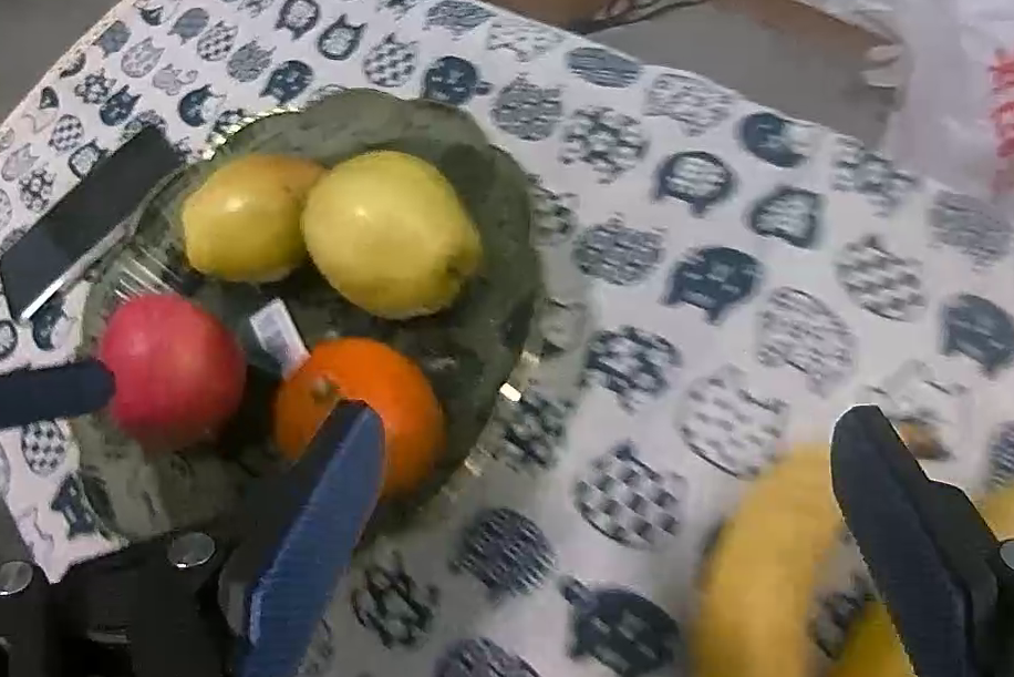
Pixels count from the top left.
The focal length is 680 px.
- If someone looked at this image through the back of the sheet, on which side of the pear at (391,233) would they see the red apple, right or left?
- right
- Suppose you stand behind the camera facing the same way. Which shoulder, left or right, is the red apple farther from?
- right
- Would a gripper entering from the left border of the photo reach the white plastic bag at (1006,32) sooner than one entering from the right border?
- no
- Cropping away the lower part of the picture bit by bit, which of the pear or the red apple is the last to remain?
- the pear
